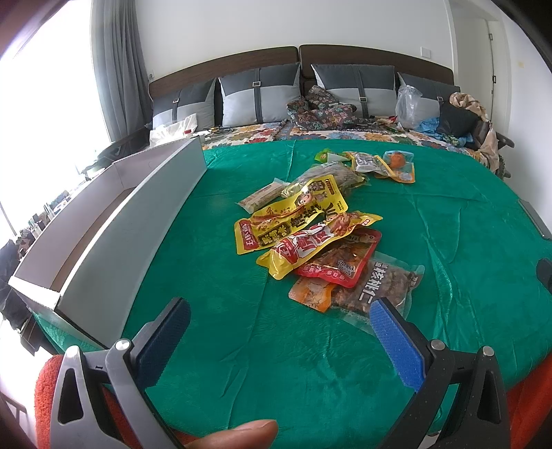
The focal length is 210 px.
Camera-wise, the surface at x=331, y=196 or the surface at x=206, y=218, which is closer? The surface at x=331, y=196, by the look of it.
Distance of the surface at x=99, y=227 from the lens? 14.8 in or so.
From the surface at x=99, y=227, how far is the surface at x=175, y=248? Around 11.1 in.
Compare the depth of the surface at x=454, y=181 and the surface at x=297, y=63; which is closer to the camera? The surface at x=454, y=181 is closest.
Where along the depth axis is the surface at x=169, y=179, counting from the camera? It's roughly 13.3 in from the lens.
Straight-line distance, the surface at x=331, y=196 to the surface at x=169, y=179? Around 11.0 in.
How far from the camera would you say the surface at x=175, y=248 is? About 11.9 in.
